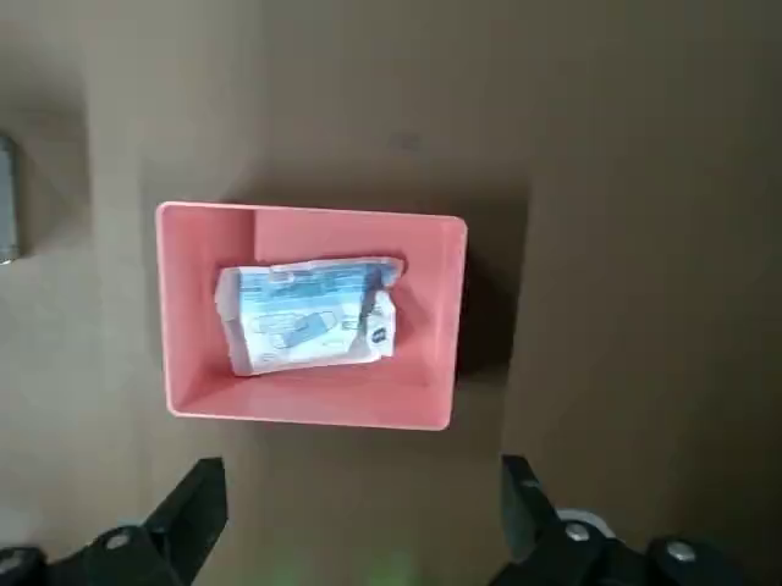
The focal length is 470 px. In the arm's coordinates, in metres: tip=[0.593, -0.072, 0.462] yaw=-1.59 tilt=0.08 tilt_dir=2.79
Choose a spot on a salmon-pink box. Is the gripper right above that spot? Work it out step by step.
Salmon-pink box: at (440, 316)
Going straight down, the gripper lands at: (395, 280)
Gap right in the image ≈ 0.050 m
Gap up in the image ≈ -0.043 m
Image right, in the arm's axes = (cos(yaw), sin(yaw)) = (cos(-1.59), sin(-1.59)) = (-0.019, -1.000)
Image up, in the arm's axes = (-sin(yaw), cos(yaw)) = (1.000, -0.019)
Move = gap right × image right + gap up × image up = 0.050 × (-0.019, -1.000) + (-0.043) × (1.000, -0.019) = (-0.044, -0.049) m
New position = tip + move = (0.593, -0.072) + (-0.044, -0.049) = (0.549, -0.121) m
Distance to move = √((-0.044)² + (-0.049)²) = 0.066 m
Lined up (within 0.02 m)? 0.066 ≥ 0.02, so no
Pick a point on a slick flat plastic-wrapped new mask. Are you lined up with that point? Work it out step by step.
Slick flat plastic-wrapped new mask: at (313, 314)
Going straight down, the gripper lands at: (395, 280)
Gap right in the image ≈ -0.087 m
Gap up in the image ≈ -0.034 m
Image right, in the arm's axes = (cos(yaw), sin(yaw)) = (cos(-1.59), sin(-1.59)) = (-0.019, -1.000)
Image up, in the arm's axes = (-sin(yaw), cos(yaw)) = (1.000, -0.019)
Move = gap right × image right + gap up × image up = -0.087 × (-0.019, -1.000) + (-0.034) × (1.000, -0.019) = (-0.032, 0.088) m
New position = tip + move = (0.593, -0.072) + (-0.032, 0.088) = (0.561, 0.016) m
Distance to move = √((-0.032)² + 0.088²) = 0.094 m
Lined up (within 0.02 m)? 0.094 ≥ 0.02, so no
